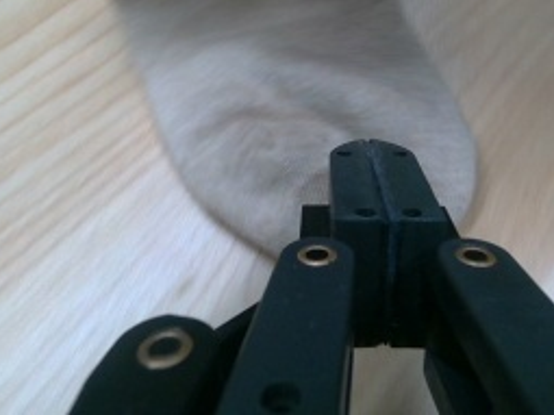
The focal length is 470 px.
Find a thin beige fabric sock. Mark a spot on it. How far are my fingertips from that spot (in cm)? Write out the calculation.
Where the fingertips would meet: pixel (361, 185), depth ≈ 11.4 cm
Thin beige fabric sock: pixel (287, 72), depth ≈ 12.3 cm
Ahead = object depth − fingertip depth = 12.3 − 11.4 = 0.9 cm
Right of the fingertips ≈ -1.8 cm
Down from the fingertips ≈ -2.9 cm
Straight-line distance = √(ahead² + right² + down²) = √(0.9² + (-1.8)² + (-2.9)²) = 3.5 cm
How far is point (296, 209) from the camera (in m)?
0.10
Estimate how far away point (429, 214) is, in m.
0.08
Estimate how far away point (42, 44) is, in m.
0.14
